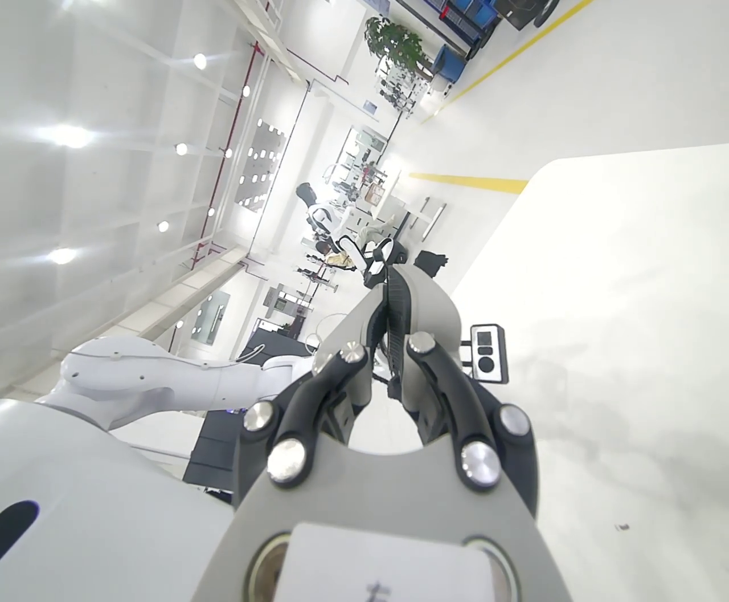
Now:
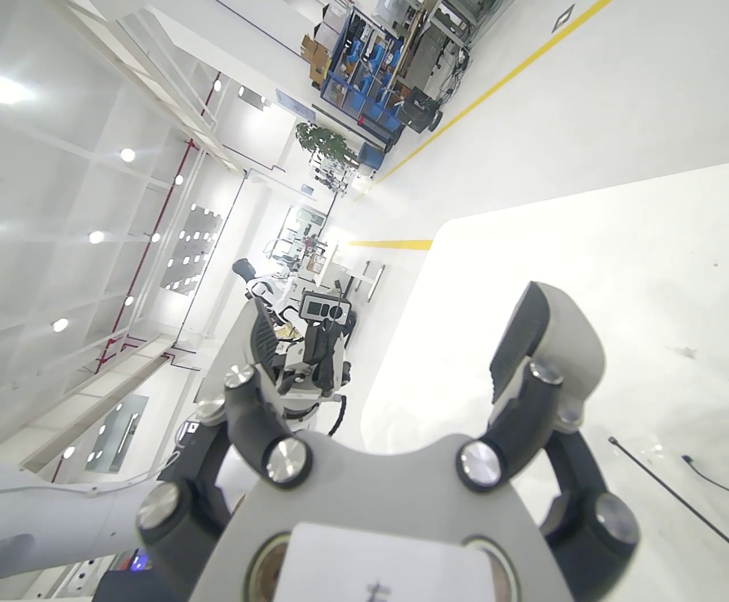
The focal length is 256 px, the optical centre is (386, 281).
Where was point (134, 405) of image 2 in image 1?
[220, 298]
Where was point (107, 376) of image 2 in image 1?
[200, 273]
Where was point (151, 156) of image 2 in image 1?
[221, 62]
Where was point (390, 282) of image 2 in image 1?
[449, 223]
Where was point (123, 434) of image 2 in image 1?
[214, 318]
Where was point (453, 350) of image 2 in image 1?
[531, 316]
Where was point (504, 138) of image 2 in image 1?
[647, 40]
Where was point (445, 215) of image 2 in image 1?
[531, 149]
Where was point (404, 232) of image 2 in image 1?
[473, 168]
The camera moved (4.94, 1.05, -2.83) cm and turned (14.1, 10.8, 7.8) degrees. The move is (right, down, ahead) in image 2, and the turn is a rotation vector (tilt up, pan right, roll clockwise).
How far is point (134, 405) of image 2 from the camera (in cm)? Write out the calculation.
In image 1: (220, 298)
Lens distortion: small
With the camera's turn undone = (220, 298) rotated by (-14.1, -10.8, -7.8) degrees = (136, 405)
Shift in x = 136 − 134 = 2 px, too small to triangulate
Depth by eye ≈ 509.5 cm
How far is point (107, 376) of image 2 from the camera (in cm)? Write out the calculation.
In image 1: (200, 273)
Lens distortion: small
With the camera's turn undone = (200, 273) rotated by (-14.1, -10.8, -7.8) degrees = (109, 377)
Shift in x = 109 − 107 = 2 px, too small to triangulate
Depth by eye ≈ 497.9 cm
